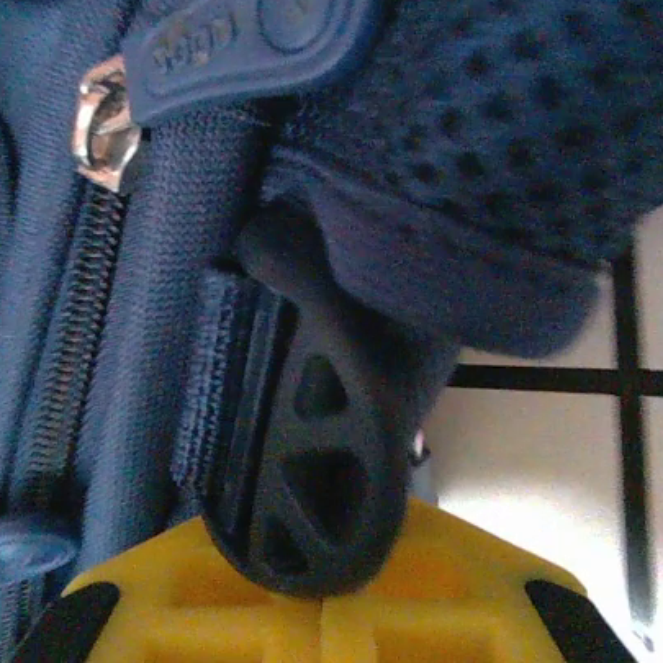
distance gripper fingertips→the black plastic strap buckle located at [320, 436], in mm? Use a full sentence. The black plastic strap buckle located at [320, 436] sits 40 millimeters from the gripper's fingertips.
